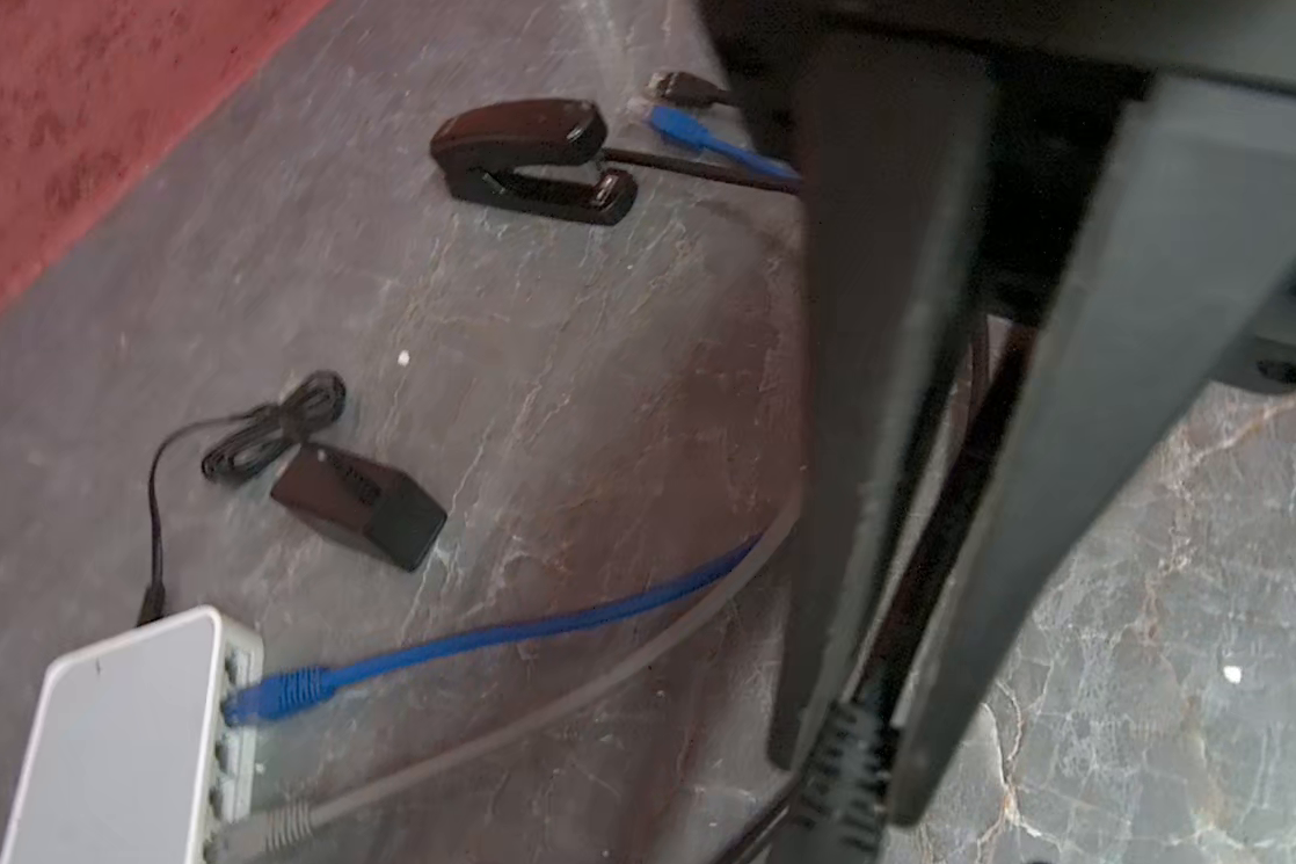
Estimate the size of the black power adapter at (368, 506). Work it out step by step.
Physical span ≈ 5.8 cm
Endpoints: (287, 466), (434, 540)
Span in pixels = √((434 - 287)² + (540 - 466)²) = 165 px
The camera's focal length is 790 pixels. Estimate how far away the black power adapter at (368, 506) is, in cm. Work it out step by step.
Depth = focal length · physical span / span in pixels = 790 · 5.8 / 165 = 27.8 cm
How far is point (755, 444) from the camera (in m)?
0.301
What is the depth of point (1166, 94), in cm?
7.5
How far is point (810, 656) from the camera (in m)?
0.093
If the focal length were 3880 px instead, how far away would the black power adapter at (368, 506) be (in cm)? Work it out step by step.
Depth = focal length · physical span / span in pixels = 3880 · 5.8 / 165 = 136.4 cm
